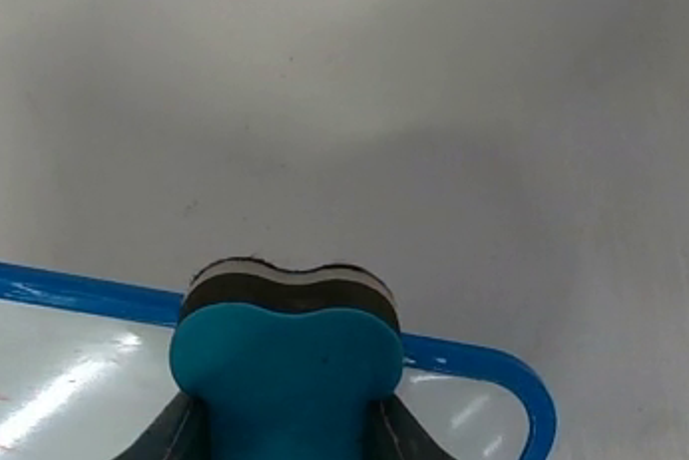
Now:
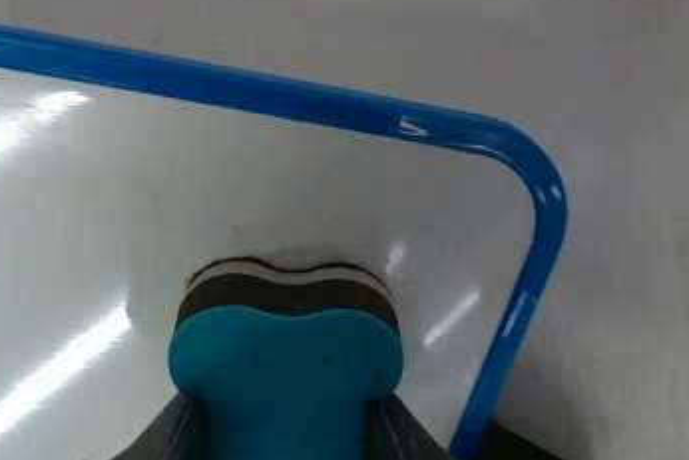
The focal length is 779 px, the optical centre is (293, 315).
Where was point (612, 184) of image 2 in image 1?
[592, 374]
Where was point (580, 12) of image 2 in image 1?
[566, 236]
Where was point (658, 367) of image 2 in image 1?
out of view
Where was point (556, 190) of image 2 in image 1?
[544, 402]
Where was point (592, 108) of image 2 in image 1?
[576, 312]
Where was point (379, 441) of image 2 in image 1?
on the gripper
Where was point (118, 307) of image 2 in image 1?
out of view
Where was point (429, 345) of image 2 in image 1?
out of view
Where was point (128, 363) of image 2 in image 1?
out of view
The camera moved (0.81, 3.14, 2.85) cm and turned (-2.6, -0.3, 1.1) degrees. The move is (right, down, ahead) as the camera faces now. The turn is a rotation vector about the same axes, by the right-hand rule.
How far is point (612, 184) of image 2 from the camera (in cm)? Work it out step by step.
In image 1: (592, 374)
Lens distortion: small
Without the rotation = (592, 374) rotated by (2.6, 0.3, -1.1) degrees = (597, 333)
Disparity in y = 333 - 184 = 149 px
Pixels from centre = 333 - 315 = 18 px
Depth = (focal length * move down - pixels from centre * move ahead) / disparity = (779 * 3.14 - 18 * 2.85) / 149 = (2446.06 - 51.3) / 149 = 2394.76 / 149 = 16.1 cm
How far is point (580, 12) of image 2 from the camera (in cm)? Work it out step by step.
In image 1: (566, 236)
Lens distortion: small
Without the rotation = (566, 236) rotated by (2.6, 0.3, -1.1) degrees = (570, 195)
Disparity in y = 195 - 12 = 183 px
Pixels from centre = 195 - 315 = -120 px
Depth = (focal length * move down - pixels from centre * move ahead) / disparity = (779 * 3.14 - (-120) * 2.85) / 183 = (2446.06 - (-342)) / 183 = 2788.06 / 183 = 15.2 cm
